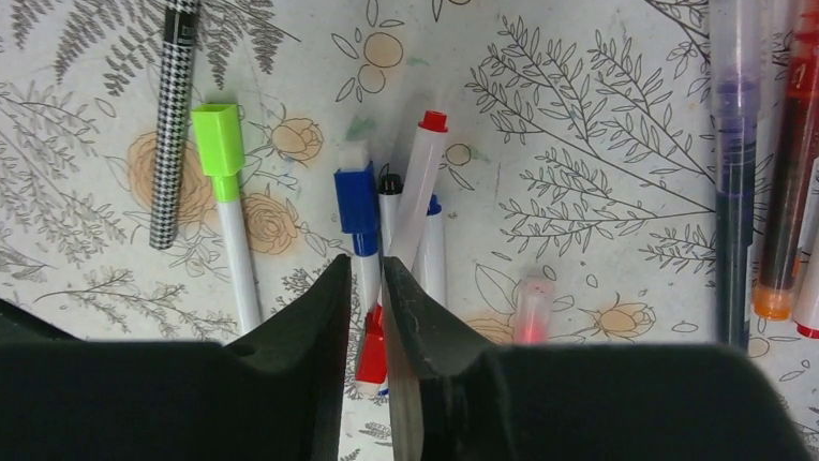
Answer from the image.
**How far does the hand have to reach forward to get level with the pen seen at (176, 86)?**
2.1 inches

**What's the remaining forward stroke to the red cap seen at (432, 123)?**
1.3 inches

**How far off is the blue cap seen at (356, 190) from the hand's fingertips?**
1.0 inches

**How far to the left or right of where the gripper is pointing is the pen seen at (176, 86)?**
2.6 inches to the left

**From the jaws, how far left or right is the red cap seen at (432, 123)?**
0.8 inches to the right

